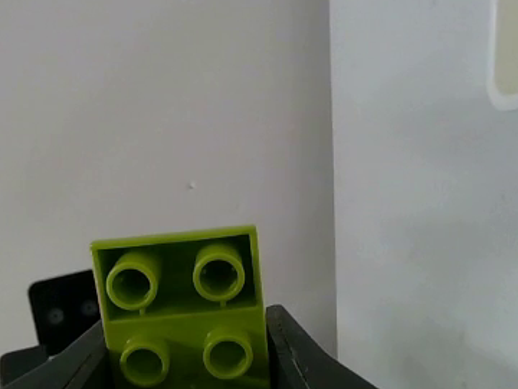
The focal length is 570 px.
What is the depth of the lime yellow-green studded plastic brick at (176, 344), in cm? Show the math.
Physical span ≈ 3.1 cm
Edge pixels: (110, 351), (264, 336)
Apparent span = √((264 − 110)² + (351 − 336)²) = 155 px
Distance from the camera = focal length × physical span ÷ apparent span = 570 × 3.1 ÷ 155 = 11.4 cm
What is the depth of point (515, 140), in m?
0.322
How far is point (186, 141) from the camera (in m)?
0.709
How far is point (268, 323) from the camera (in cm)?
12.6
